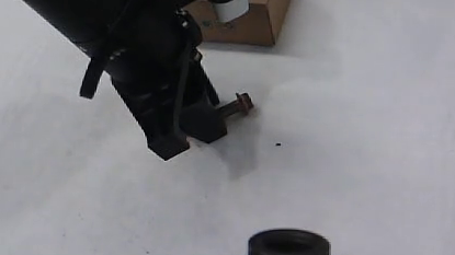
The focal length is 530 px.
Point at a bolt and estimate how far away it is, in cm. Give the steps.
Pixel: (242, 103)
Opposite edges: (224, 117), (250, 97)
Apparent size = sqrt((250 - 224)**2 + (117 - 97)**2) = 33 px
True size ~ 2.8 cm
Distance = focal length * true size / apparent size = 530 * 2.8 / 33 = 45.0 cm
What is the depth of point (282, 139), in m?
0.44
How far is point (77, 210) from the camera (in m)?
0.42
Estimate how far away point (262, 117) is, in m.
0.45
